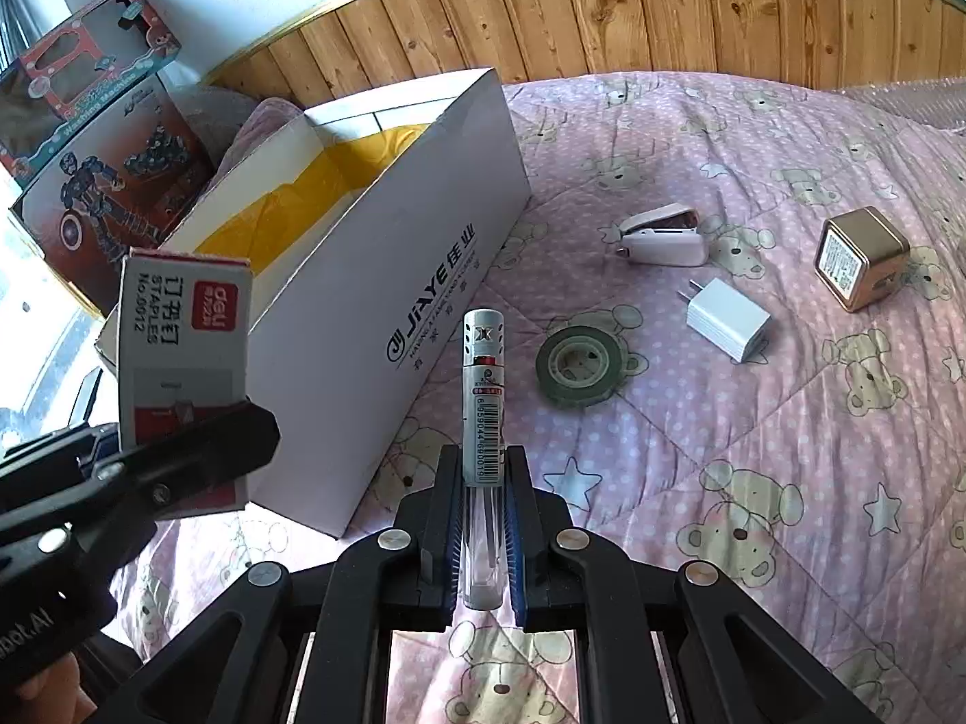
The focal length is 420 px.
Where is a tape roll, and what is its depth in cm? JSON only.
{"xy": [581, 362], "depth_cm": 22.8}
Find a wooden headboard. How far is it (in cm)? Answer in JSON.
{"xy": [562, 18], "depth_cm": 42.5}
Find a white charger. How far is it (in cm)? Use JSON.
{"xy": [718, 312], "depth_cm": 20.4}
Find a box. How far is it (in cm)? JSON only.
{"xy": [360, 296], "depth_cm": 19.3}
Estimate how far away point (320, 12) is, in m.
0.491
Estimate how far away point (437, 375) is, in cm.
26.3
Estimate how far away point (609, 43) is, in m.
0.433
